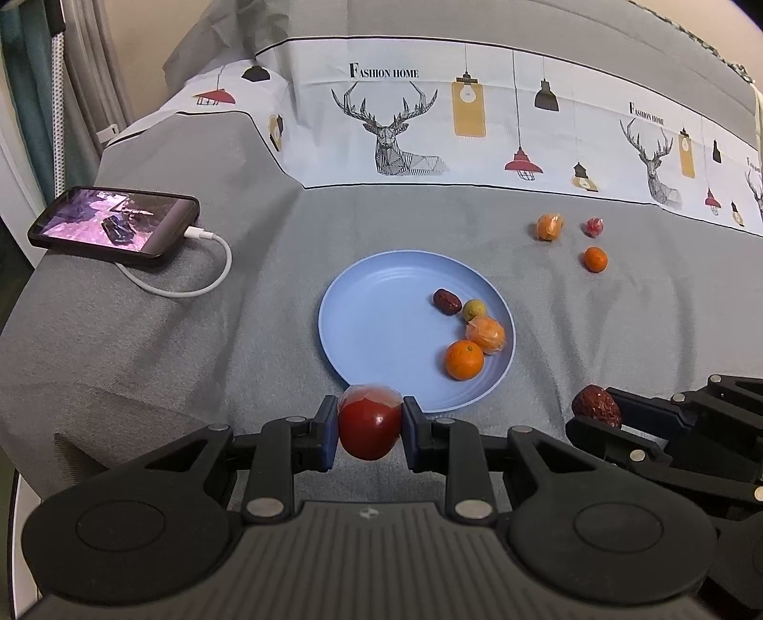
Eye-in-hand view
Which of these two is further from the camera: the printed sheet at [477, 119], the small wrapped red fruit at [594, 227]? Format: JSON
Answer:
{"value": "printed sheet"}
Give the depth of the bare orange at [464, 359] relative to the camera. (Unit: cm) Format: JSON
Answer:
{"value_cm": 31.8}
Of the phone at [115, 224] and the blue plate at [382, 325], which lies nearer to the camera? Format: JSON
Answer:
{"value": "phone"}
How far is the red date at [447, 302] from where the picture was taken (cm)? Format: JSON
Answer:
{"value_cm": 37.2}
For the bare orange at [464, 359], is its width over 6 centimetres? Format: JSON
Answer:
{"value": false}
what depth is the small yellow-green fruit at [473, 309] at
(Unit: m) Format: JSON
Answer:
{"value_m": 0.360}
